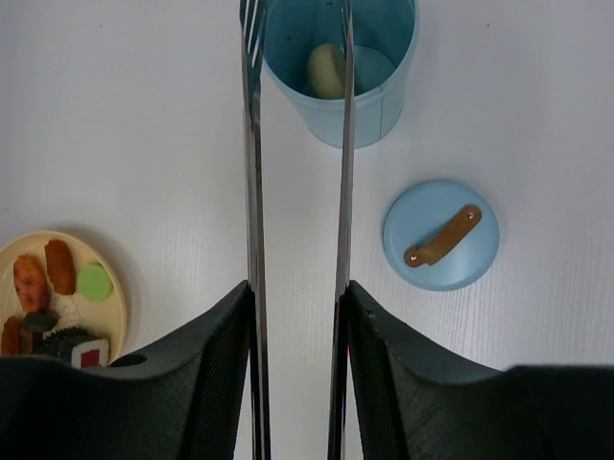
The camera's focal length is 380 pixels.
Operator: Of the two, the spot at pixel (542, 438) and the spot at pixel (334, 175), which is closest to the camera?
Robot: Closer: the spot at pixel (542, 438)
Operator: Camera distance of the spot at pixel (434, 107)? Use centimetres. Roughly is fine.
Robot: I'd say 37cm.
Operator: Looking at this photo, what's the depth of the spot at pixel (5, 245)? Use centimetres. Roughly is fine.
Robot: It's 47cm away.
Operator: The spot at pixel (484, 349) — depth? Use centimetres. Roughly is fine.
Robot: The spot at pixel (484, 349) sits about 37cm away.
